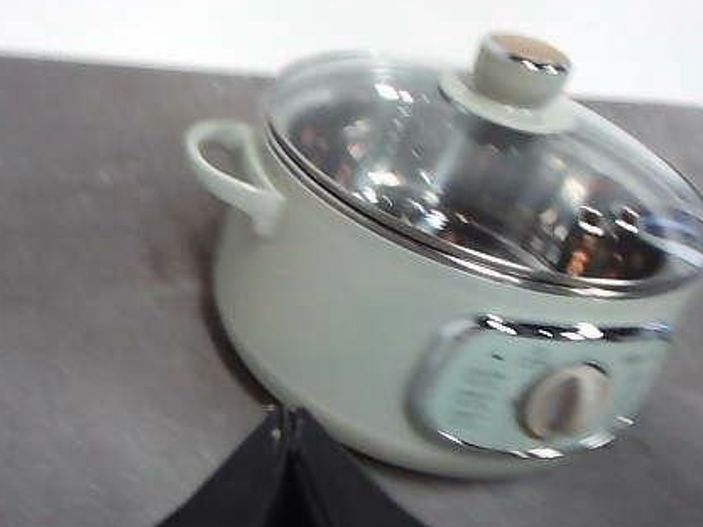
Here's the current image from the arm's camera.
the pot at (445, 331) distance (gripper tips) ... 20 centimetres.
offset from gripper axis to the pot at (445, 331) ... Right by 7 centimetres; down by 6 centimetres.
